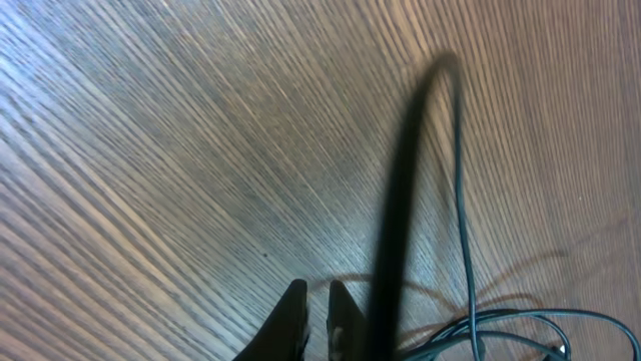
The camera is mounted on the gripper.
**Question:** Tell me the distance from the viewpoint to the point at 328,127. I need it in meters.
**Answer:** 0.136 meters

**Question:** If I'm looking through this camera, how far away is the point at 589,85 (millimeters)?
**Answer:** 158 millimeters

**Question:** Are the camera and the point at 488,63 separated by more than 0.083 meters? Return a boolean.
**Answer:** true

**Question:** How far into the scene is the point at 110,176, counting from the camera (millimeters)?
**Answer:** 124 millimeters

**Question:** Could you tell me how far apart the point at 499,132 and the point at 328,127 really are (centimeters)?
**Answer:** 8.7 centimeters

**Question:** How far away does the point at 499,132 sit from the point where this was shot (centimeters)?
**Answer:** 15.7 centimeters

